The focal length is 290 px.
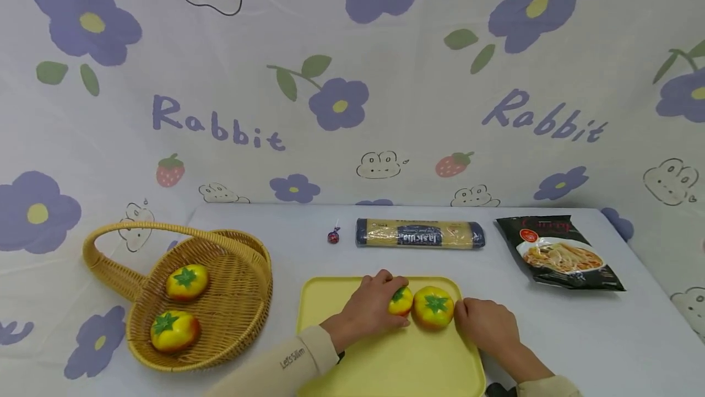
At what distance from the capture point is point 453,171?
2.066 ft

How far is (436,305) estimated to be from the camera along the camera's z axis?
0.483 m

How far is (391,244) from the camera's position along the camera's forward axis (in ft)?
2.060

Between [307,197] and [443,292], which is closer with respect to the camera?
[443,292]

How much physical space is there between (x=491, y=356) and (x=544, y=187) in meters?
0.454

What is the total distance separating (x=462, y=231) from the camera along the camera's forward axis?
24.60 inches

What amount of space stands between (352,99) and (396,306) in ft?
1.306

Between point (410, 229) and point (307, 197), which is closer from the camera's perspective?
point (410, 229)

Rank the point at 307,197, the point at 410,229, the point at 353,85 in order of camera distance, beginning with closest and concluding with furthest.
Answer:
1. the point at 353,85
2. the point at 410,229
3. the point at 307,197

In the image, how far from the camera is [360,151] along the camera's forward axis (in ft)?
1.949

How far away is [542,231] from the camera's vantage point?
607 millimetres

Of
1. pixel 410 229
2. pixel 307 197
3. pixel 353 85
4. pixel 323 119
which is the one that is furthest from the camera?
pixel 307 197

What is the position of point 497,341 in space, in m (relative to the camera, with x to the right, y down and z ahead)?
(0.231, 0.245, 0.441)

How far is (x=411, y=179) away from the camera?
2.134 ft

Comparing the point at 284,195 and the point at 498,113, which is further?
the point at 284,195

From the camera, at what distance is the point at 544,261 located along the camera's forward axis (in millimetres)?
558

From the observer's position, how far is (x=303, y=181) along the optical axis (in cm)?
67.5

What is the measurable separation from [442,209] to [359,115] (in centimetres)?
35.0

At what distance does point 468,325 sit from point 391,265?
0.641 ft

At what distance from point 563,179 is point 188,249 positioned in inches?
33.45

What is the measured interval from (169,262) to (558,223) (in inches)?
32.35

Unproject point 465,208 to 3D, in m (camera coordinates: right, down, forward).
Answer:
(0.297, 0.030, 0.719)

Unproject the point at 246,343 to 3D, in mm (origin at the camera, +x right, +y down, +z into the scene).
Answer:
(-166, 267, 473)
